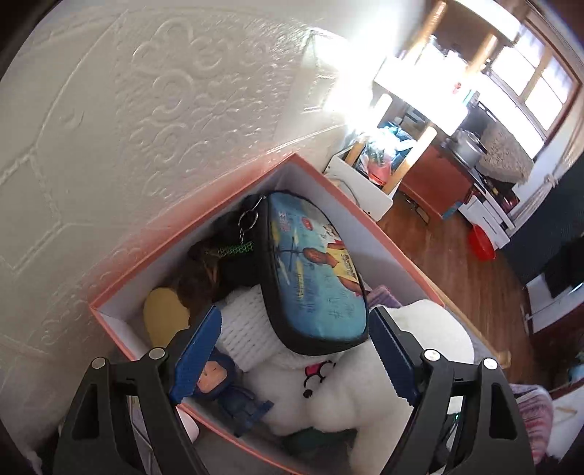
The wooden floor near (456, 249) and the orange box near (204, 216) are 1.80 m apart.
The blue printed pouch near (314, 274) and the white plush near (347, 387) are 0.11 m apart.
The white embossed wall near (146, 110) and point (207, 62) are 0.05 m apart.
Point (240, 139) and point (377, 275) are 0.28 m apart.
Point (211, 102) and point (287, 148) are 0.19 m apart.
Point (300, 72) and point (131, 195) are 0.21 m apart.
